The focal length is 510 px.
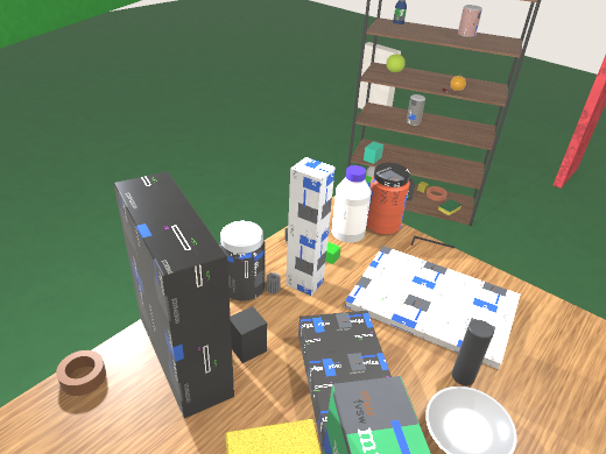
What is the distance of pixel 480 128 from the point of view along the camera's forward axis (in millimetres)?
2280

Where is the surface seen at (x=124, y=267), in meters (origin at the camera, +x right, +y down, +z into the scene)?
(-0.702, 0.158, 2.000)

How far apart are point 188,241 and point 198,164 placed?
227.7 centimetres

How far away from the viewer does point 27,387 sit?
154.2 centimetres

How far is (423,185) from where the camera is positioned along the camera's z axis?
2.534 m

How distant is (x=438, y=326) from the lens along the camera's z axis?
67.2 centimetres

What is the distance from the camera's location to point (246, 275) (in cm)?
67.4

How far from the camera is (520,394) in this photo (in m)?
0.603

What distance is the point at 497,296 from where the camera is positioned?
28.55 inches

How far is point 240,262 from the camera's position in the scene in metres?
0.659

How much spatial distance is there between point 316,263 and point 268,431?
25.0 centimetres

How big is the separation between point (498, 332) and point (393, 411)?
32.2 centimetres

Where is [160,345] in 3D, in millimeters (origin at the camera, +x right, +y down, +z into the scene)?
(-159, 132, 567)

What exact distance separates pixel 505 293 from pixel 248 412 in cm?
40.7

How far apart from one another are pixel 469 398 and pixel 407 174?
1.178 feet

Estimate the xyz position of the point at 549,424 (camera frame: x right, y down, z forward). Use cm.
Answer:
(28.2, 22.6, 57.2)

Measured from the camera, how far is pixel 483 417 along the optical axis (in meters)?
0.570
